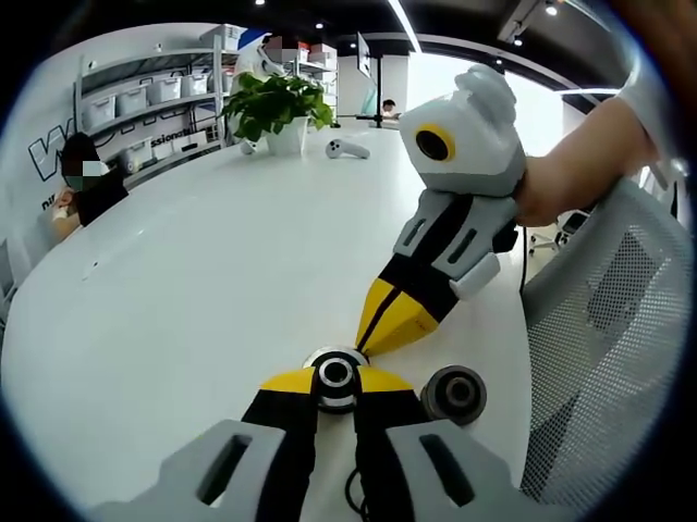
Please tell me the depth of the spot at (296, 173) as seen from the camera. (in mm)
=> I'd say 501 millimetres.
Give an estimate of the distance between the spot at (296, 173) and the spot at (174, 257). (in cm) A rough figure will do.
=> 35 centimetres or so.
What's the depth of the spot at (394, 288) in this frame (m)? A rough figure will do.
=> Somewhere near 0.15 metres.
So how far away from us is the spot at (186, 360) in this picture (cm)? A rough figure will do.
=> The spot at (186, 360) sits about 14 centimetres away.
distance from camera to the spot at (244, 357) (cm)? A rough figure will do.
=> That's 15 centimetres.
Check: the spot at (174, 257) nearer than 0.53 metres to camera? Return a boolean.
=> true
